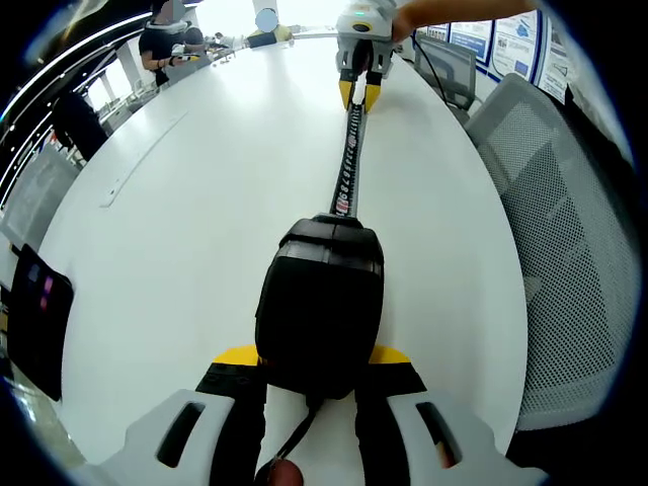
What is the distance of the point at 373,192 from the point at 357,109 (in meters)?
0.170

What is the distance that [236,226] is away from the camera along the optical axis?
7.52 inches

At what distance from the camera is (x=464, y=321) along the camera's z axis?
5.33 inches

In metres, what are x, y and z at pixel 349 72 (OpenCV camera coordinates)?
(0.049, -0.264, 0.244)

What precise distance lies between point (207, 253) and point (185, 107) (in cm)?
51.7

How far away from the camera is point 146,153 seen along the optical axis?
30.8cm

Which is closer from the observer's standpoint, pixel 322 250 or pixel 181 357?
pixel 322 250

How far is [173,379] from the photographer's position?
12.3 centimetres

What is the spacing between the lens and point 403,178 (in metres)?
0.208

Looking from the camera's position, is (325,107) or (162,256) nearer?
(162,256)

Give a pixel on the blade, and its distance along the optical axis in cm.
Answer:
[349,163], 21.4 cm

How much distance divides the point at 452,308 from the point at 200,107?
59.7 centimetres

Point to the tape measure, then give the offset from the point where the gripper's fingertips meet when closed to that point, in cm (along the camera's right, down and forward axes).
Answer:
(322, 305), offset (-0.2, -4.1, -5.3)

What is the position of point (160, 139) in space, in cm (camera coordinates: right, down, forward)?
(-34.2, -23.1, 32.8)

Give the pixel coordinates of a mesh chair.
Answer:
[567, 254]

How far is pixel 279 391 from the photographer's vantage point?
0.120 meters

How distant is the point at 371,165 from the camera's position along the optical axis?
0.720 ft

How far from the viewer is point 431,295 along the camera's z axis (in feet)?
0.488

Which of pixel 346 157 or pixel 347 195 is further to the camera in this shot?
pixel 346 157

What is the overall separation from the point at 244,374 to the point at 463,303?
16.6 cm
